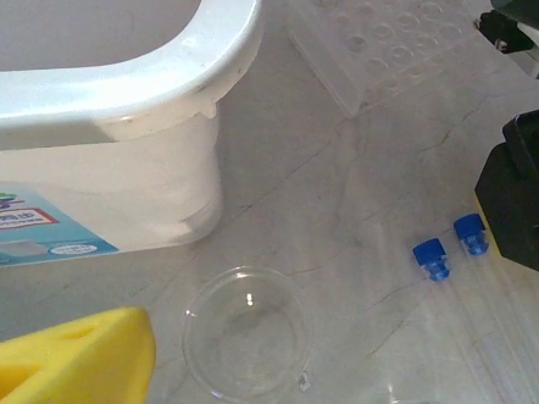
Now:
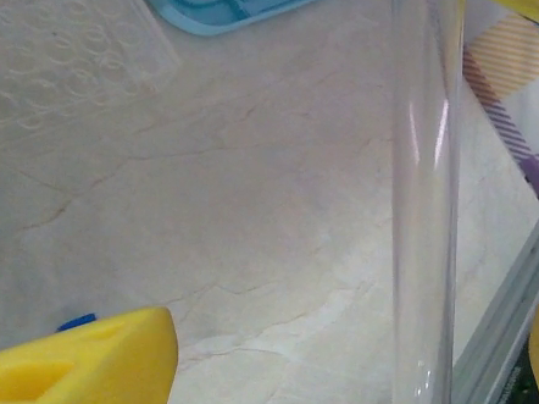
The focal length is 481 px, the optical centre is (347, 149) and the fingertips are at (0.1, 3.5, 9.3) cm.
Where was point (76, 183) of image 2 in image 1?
[453, 116]
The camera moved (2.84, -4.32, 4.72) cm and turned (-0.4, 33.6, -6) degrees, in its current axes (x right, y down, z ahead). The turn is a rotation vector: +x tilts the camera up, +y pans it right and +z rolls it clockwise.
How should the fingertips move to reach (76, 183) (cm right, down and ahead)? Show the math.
Match in image 1: (453, 116)
Lens distortion: small
Corrected for the turn = (453, 116) rotated by (0.4, -33.6, 6) degrees = (165, 107)
Shift in x = 165 − 76 = 89 px
Pixels from centre = 165 − 347 = -182 px
Depth = (focal length × move right − pixels from centre × move ahead) / shift = (481 × 2.84 − (-182) × 4.72) / 89 = (1366.04 − (-859.04)) / 89 = 2225.08 / 89 = 25.0 cm
Right of the camera ≈ -14.2 cm
Down from the camera ≈ 1.8 cm
Offset = (right, down, depth) − fingertips = (-14.2, 1.8, 25.0) − (0.1, 3.5, 9.3) = (-14.3, -1.7, 15.7) cm
Would closing now pinch that exact spot? no
